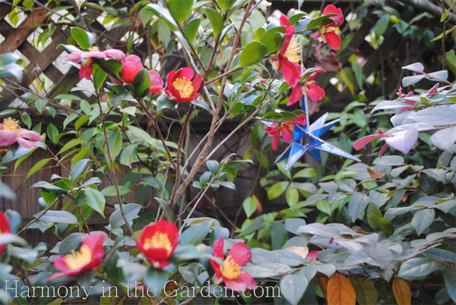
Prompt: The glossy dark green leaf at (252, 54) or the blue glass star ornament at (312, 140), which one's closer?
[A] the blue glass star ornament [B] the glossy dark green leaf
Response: B

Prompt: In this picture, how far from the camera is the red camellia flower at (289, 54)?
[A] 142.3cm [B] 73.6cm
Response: B

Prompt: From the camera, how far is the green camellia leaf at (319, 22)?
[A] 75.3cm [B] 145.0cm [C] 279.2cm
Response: A

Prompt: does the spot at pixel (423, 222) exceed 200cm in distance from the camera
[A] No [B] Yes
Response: A

